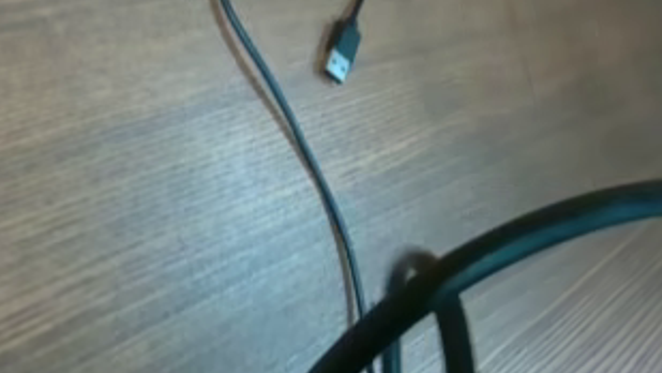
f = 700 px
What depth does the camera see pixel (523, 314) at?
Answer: 414 mm
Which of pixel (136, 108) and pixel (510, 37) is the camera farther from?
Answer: Pixel (510, 37)
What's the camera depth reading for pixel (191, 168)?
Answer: 271 mm
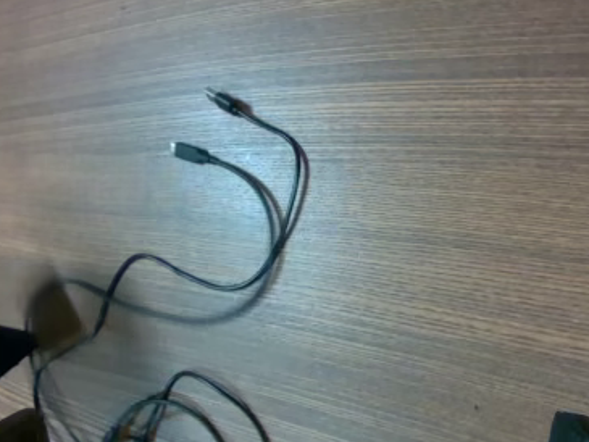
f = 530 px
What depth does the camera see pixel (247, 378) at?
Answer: 371 mm
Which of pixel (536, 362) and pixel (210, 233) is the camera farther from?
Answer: Pixel (210, 233)
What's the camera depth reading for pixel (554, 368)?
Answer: 277 mm
